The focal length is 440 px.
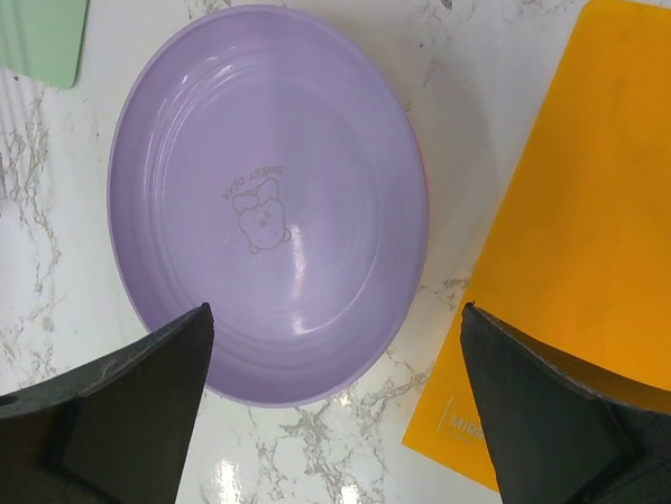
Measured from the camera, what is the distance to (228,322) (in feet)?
0.881

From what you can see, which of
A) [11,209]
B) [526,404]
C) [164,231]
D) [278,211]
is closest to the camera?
[526,404]

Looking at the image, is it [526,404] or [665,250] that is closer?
[526,404]

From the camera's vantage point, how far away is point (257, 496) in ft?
0.996

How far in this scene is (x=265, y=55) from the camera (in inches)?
8.95

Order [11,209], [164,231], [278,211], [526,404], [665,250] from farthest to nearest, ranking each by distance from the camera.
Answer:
1. [11,209]
2. [164,231]
3. [278,211]
4. [665,250]
5. [526,404]

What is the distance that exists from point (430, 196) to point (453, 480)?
164mm

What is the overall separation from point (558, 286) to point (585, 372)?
0.139 m

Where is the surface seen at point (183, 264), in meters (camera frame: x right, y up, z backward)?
(-0.097, -0.008, -0.282)

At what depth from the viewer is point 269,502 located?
301 mm

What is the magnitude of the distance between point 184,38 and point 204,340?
172 millimetres

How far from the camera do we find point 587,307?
0.210 meters

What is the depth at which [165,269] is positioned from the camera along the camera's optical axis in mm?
279

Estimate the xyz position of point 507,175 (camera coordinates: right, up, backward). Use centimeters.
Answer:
(8.6, 3.8, -21.6)

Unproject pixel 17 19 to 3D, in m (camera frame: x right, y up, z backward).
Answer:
(-0.225, 0.164, -0.313)

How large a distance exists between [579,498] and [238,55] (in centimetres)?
23.7

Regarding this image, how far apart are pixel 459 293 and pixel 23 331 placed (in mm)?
356

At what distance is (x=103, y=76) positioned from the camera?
29.5cm

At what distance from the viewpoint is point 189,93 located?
0.842ft

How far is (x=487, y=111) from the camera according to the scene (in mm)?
215

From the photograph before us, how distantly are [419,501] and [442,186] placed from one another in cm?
18.7

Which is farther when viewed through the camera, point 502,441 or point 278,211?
point 278,211
